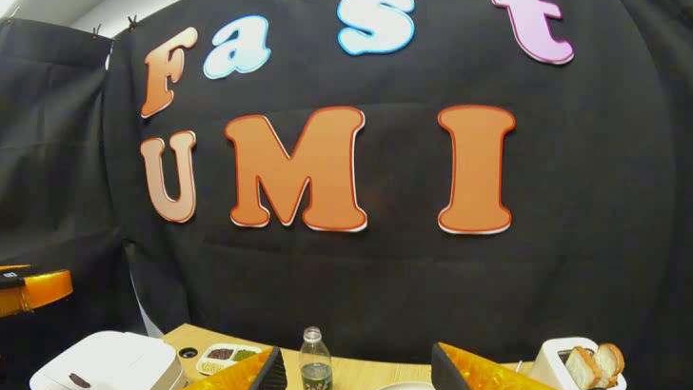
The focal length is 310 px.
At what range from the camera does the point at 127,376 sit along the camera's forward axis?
0.317 m

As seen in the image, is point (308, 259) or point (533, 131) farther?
point (308, 259)

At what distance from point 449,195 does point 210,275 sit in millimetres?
727

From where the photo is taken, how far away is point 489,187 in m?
0.620

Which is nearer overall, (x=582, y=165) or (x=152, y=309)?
(x=582, y=165)

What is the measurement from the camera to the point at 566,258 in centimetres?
57.2

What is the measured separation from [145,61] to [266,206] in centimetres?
79.3

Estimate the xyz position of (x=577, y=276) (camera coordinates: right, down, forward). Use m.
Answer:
(0.565, 0.214, 0.562)

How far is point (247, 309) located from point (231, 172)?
0.455 meters

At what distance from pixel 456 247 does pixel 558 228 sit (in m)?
0.256

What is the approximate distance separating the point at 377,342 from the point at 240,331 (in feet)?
1.438

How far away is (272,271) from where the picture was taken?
774 millimetres

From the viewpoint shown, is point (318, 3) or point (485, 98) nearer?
point (485, 98)

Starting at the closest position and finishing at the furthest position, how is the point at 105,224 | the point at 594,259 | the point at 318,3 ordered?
the point at 594,259 → the point at 318,3 → the point at 105,224

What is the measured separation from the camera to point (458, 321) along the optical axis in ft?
2.142

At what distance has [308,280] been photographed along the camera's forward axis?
2.452 feet

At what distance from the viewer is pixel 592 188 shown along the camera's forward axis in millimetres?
544

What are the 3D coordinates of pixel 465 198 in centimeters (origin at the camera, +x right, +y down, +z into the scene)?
(26.1, 0.6, 63.7)

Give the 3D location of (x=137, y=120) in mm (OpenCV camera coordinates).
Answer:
(-741, -316, 871)

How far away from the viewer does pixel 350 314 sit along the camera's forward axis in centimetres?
72.5

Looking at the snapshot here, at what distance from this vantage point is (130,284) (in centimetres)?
91.1

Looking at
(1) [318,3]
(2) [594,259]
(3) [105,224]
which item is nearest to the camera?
(2) [594,259]

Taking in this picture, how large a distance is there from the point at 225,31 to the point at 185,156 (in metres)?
0.452
